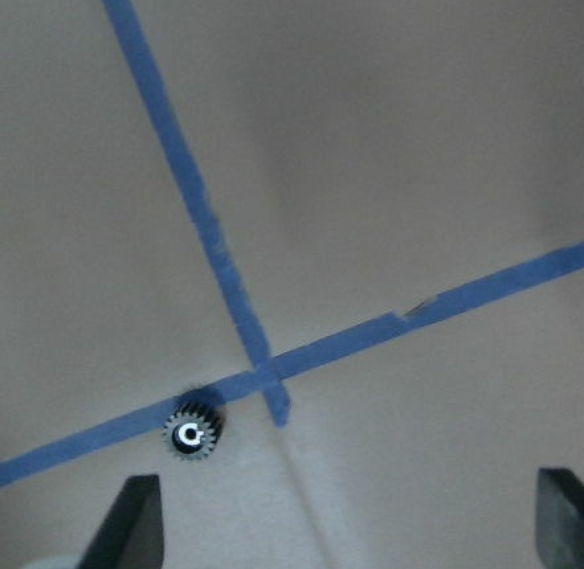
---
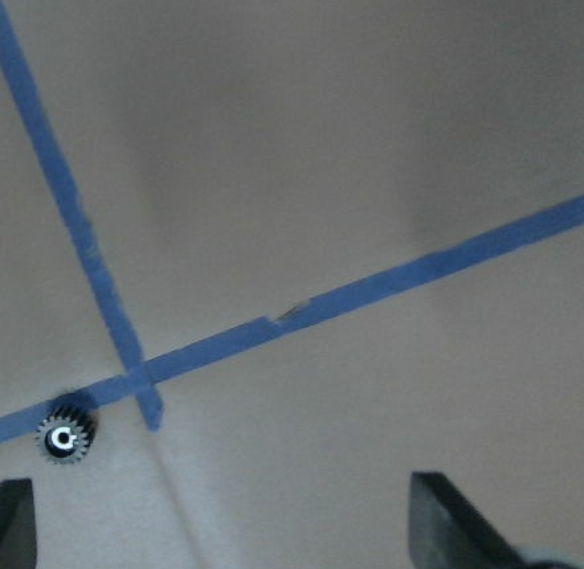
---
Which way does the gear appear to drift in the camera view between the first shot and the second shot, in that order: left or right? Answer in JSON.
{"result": "left"}
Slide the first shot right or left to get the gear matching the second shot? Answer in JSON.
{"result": "left"}
